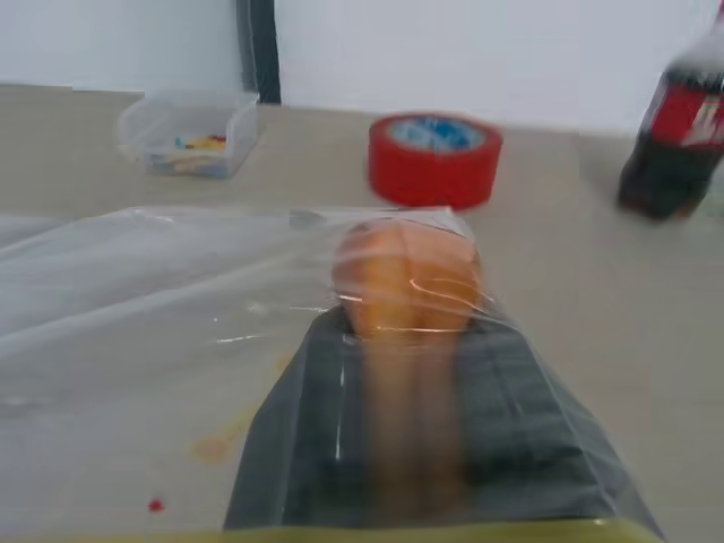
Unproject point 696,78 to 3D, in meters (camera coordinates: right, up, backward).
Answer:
(0.227, 0.128, -0.295)

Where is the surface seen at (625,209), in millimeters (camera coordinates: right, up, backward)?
(232, 53, -382)

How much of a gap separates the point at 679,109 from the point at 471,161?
14.3 centimetres

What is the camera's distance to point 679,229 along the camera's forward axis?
353 mm

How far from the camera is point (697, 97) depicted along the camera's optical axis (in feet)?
0.97

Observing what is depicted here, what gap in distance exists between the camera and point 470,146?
1.196 ft

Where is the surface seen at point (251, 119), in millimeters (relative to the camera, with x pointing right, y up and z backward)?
(-106, 154, -453)

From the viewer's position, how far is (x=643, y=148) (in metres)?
0.34

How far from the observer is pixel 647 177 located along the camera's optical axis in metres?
0.34

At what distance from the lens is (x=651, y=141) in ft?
1.08

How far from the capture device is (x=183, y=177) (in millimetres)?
407

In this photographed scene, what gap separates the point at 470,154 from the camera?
0.35 metres

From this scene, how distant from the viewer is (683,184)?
1.089 ft
